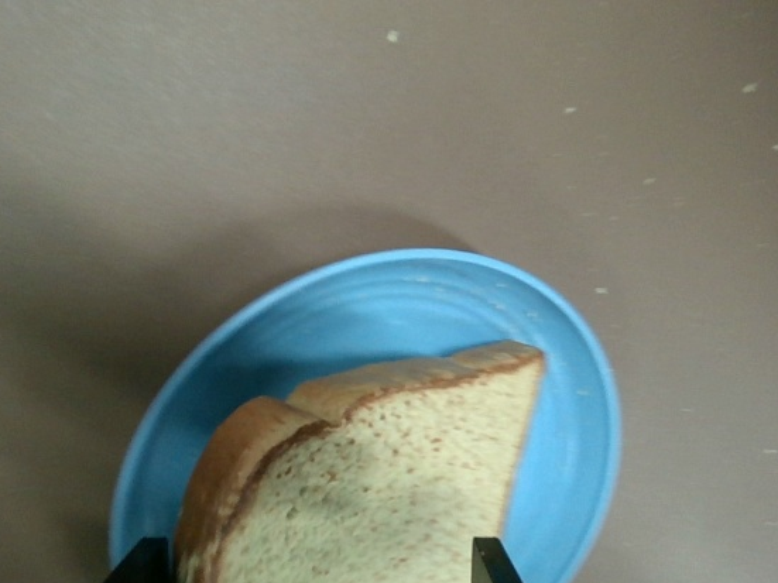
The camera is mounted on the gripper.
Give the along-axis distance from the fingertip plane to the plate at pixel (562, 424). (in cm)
6.9 cm
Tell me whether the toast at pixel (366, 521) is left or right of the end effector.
right
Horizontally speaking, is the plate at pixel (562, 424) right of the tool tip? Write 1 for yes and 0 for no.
1
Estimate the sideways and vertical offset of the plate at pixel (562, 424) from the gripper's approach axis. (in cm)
right 9.7 cm, up 2.3 cm
